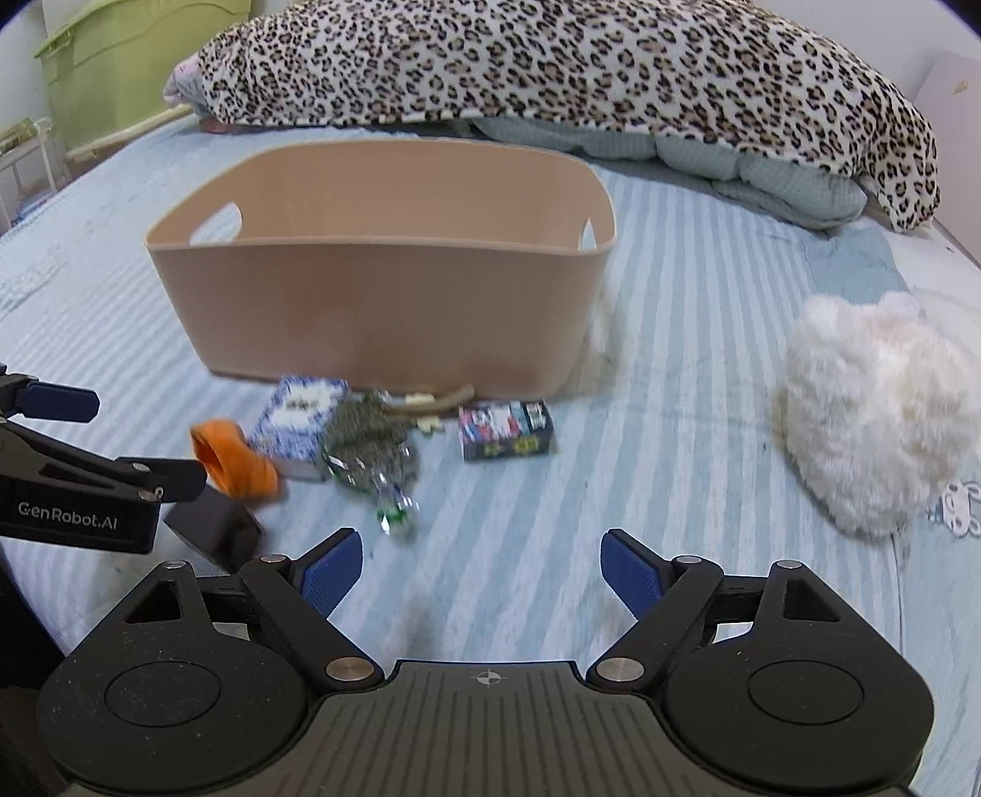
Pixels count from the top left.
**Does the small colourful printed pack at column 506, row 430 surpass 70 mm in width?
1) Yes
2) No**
2

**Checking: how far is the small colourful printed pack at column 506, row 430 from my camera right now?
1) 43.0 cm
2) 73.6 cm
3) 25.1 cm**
3

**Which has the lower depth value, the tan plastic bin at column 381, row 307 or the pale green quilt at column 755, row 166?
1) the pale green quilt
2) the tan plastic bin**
2

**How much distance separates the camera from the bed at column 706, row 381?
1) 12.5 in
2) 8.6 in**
1

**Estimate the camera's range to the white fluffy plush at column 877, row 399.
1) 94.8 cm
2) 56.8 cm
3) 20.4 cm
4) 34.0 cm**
3

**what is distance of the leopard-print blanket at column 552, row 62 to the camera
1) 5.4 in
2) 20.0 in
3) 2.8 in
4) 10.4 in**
2

